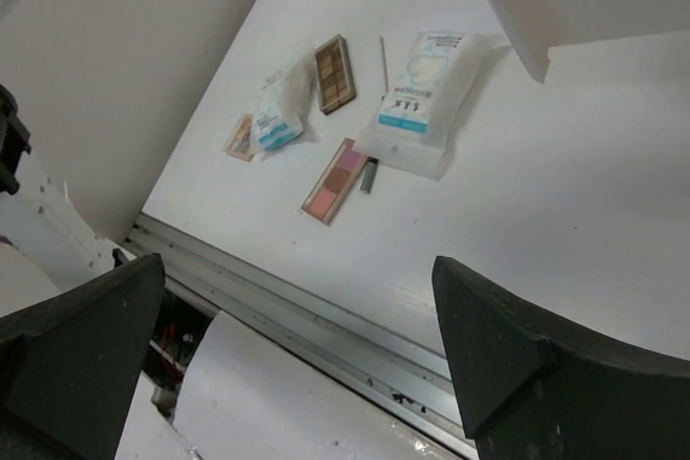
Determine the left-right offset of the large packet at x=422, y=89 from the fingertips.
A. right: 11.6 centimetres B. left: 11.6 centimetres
A. right: 11.6 centimetres

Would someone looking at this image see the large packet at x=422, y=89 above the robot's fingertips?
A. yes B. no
A. yes

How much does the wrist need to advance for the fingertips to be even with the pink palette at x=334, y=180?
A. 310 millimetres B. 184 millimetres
A. 310 millimetres

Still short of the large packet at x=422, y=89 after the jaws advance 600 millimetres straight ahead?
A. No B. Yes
A. No

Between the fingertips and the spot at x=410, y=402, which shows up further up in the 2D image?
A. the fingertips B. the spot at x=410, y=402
A. the fingertips

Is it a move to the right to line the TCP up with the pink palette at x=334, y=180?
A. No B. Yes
B. Yes

